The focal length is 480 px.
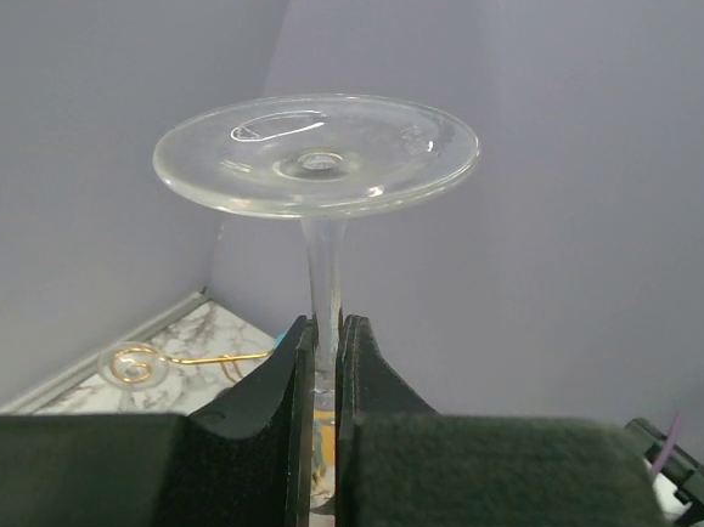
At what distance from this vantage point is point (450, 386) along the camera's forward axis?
953mm

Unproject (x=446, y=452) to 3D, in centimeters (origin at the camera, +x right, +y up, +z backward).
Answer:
(0.6, -1.3, -3.2)

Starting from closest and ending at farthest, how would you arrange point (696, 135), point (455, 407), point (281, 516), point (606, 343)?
point (281, 516), point (696, 135), point (606, 343), point (455, 407)

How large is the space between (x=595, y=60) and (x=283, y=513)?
76.6 centimetres

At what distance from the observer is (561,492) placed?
30 mm

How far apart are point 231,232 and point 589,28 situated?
0.746 m

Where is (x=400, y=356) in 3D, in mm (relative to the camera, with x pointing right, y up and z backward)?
(99, -190, -973)

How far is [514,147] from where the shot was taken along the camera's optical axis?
0.747 meters

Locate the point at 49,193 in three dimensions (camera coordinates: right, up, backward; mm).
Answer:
(-368, 85, -576)

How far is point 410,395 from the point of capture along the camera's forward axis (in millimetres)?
86

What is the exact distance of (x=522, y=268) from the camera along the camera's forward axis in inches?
31.91

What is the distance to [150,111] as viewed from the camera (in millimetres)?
662

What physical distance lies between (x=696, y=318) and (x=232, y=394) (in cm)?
85.4

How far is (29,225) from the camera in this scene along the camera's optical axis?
572mm

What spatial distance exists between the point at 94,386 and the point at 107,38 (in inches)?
20.61

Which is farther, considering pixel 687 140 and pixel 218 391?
pixel 218 391

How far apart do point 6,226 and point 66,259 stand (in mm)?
120

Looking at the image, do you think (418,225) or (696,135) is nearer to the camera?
(696,135)

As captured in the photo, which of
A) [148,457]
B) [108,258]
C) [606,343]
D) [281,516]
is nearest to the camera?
[148,457]

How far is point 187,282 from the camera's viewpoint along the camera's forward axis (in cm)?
102.4

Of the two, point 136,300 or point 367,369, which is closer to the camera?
point 367,369

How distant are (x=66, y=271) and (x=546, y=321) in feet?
2.509

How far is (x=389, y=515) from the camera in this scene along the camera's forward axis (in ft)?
0.097
